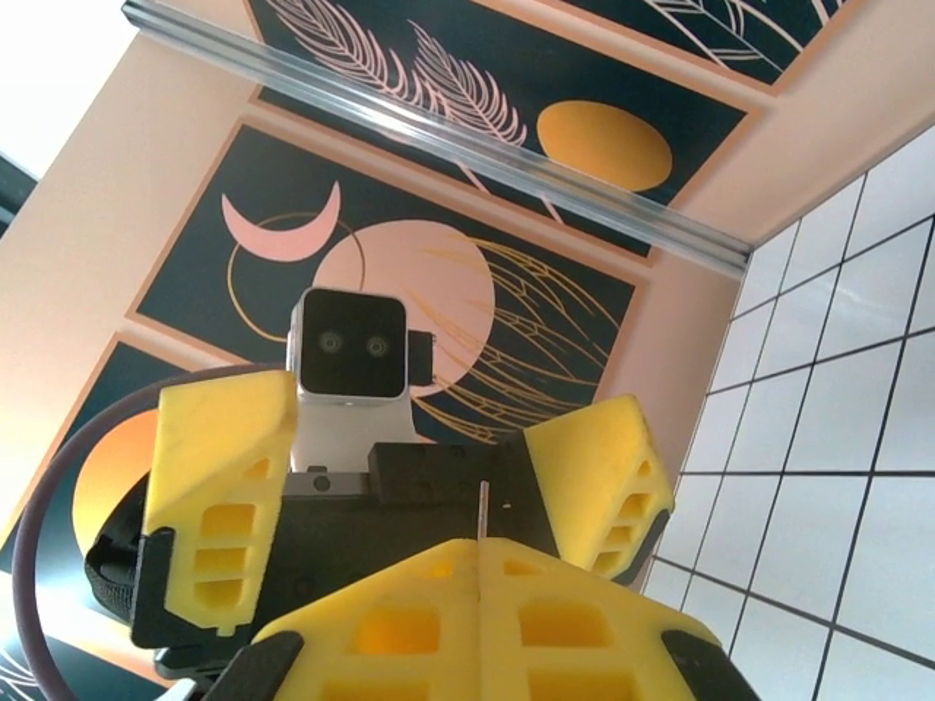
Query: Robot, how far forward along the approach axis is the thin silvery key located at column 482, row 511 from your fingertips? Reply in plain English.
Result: It's 8.9cm.
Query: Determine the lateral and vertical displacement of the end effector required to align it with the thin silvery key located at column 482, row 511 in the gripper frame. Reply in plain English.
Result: Shift 0.3cm to the right and 6.7cm down.
